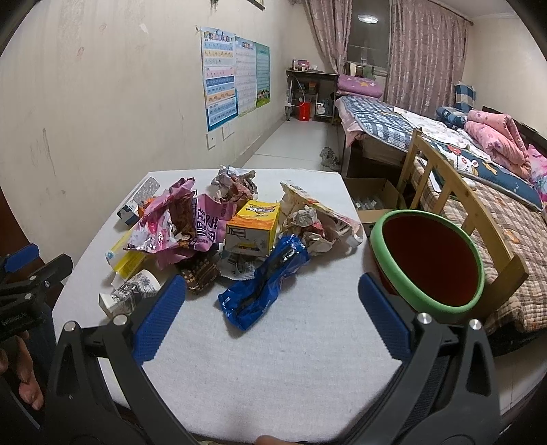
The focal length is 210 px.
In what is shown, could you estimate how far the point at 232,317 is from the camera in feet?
0.751

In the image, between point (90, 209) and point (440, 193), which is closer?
point (90, 209)

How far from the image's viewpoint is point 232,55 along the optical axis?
1037mm

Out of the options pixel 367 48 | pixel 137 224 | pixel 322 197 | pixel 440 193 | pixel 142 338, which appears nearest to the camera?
pixel 142 338

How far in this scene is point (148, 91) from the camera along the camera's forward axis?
571 mm

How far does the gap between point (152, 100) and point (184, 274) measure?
0.692 meters

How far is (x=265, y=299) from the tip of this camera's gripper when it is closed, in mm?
118

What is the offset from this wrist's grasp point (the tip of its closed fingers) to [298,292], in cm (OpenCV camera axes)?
(3.5, 6.6, 13.9)

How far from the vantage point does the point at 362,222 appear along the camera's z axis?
2.582ft

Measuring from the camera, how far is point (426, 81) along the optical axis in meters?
1.977

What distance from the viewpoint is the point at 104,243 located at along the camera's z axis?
0.323m

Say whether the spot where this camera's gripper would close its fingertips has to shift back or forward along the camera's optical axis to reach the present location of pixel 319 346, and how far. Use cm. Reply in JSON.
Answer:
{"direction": "forward", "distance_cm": 7.9}

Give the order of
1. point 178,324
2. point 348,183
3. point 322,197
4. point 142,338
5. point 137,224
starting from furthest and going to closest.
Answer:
point 348,183, point 322,197, point 137,224, point 178,324, point 142,338

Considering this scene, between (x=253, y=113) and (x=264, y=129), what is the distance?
1.061 feet

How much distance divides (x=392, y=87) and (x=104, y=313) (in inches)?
136.05

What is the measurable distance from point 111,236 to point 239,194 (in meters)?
0.286

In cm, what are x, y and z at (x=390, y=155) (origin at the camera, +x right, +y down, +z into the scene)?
(57.0, -28.5, 86.5)

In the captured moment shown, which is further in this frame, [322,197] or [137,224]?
[322,197]

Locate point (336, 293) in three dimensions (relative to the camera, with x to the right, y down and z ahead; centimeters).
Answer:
(8.9, 10.6, 26.5)

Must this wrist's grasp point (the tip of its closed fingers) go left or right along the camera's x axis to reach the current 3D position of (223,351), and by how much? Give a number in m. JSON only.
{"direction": "left", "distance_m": 0.057}

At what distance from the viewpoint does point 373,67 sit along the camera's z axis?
7.203 ft

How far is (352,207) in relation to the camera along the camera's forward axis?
416 mm

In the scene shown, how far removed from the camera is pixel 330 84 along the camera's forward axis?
99.08 inches

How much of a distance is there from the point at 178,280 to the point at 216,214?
0.654 feet

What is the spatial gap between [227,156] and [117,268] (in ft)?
3.833

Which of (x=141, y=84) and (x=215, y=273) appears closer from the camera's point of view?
(x=215, y=273)

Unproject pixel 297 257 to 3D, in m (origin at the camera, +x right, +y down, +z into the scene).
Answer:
(0.030, 0.049, 0.246)
